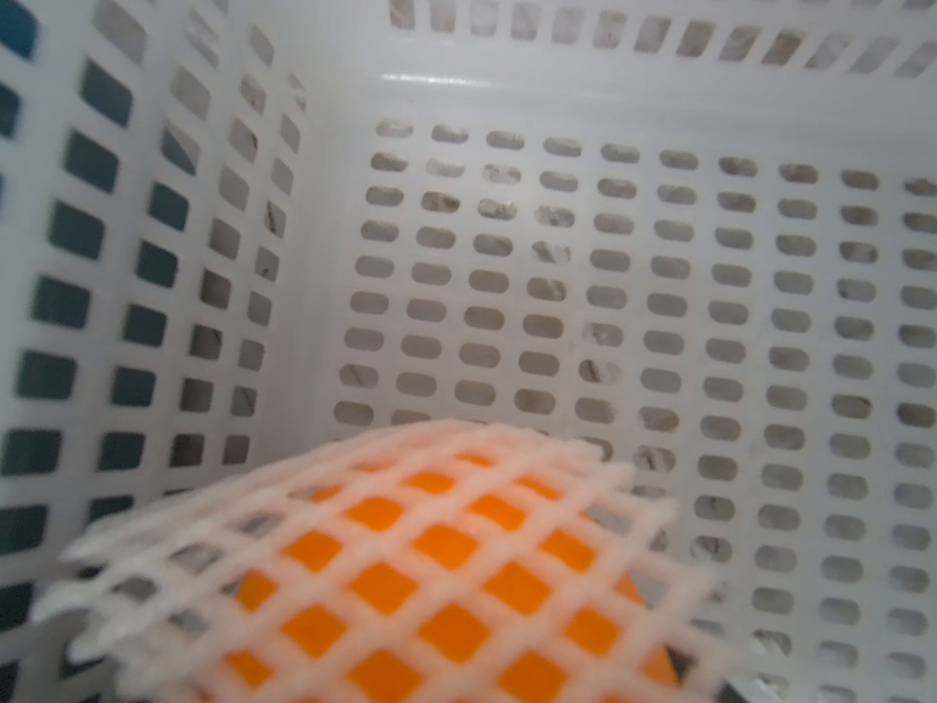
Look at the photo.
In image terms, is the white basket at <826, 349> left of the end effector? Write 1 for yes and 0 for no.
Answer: 0
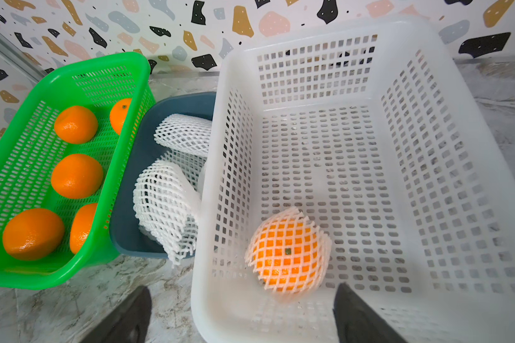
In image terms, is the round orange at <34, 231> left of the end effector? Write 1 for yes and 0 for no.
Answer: 1
